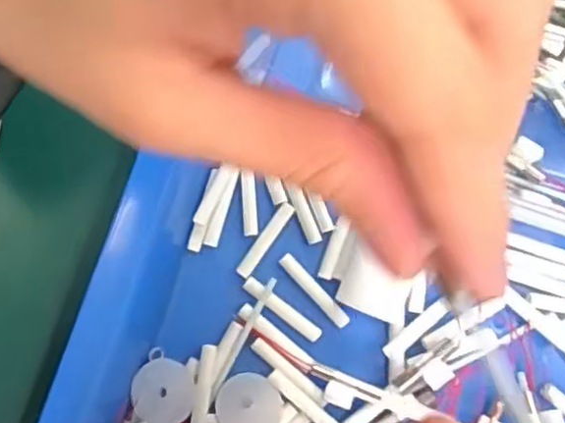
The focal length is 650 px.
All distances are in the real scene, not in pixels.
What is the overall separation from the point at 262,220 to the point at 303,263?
0.020 m

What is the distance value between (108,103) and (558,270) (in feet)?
0.606

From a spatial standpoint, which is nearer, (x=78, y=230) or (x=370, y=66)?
(x=370, y=66)

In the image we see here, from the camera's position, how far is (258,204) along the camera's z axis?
0.771ft

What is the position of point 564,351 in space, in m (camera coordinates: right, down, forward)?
(0.092, 0.045, 0.241)

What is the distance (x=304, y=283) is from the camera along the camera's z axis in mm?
234

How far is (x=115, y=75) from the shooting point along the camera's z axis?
0.339 ft

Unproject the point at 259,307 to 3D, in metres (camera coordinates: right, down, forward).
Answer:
(-0.008, 0.033, 0.229)

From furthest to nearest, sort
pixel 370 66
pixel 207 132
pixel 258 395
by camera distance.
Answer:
pixel 258 395
pixel 207 132
pixel 370 66

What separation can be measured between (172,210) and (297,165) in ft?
0.382

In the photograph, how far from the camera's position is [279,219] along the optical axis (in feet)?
0.772

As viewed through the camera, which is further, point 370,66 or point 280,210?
point 280,210

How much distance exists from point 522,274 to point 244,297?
9.5cm

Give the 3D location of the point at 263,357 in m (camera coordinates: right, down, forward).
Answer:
(-0.007, 0.049, 0.229)

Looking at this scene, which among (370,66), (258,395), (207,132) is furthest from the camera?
(258,395)

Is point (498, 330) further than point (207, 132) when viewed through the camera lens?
Yes

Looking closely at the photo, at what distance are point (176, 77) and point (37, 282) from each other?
0.161 meters

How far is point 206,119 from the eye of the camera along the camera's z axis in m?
0.110

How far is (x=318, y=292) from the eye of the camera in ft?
0.767

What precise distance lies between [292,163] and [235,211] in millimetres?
121

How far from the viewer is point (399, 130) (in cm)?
9.8

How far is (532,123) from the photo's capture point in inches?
10.00

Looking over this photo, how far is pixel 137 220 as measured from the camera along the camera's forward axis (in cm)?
21.7
